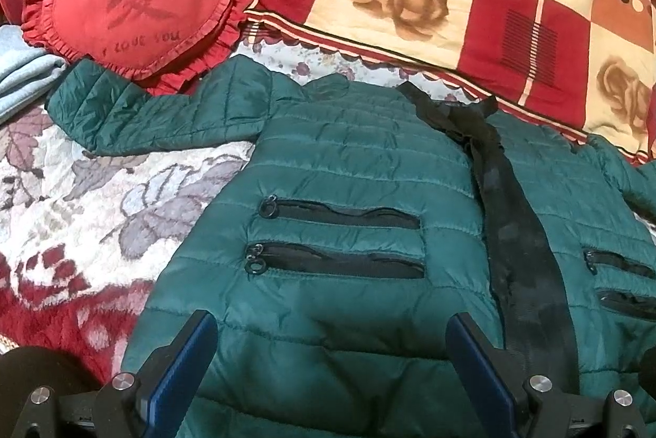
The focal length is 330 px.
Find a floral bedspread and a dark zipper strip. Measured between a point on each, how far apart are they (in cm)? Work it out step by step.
Floral bedspread: at (52, 242), depth ≈ 23.5 cm
Dark zipper strip: at (263, 256), depth ≈ 19.6 cm
Offset across the image ≈ 23.5 cm
Depth offset = 23.5 − 19.6 = 3.9 cm
Total distance = √(offset across the image² + depth offset²) = √(23.5² + 3.9²) = 23.8 cm
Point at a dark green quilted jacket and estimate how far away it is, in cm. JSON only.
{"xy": [334, 261], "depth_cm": 19.2}
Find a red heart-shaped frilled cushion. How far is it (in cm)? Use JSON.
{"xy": [158, 18], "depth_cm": 38.9}
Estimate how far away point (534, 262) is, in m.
0.194
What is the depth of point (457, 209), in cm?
22.0
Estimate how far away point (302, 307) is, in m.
0.171
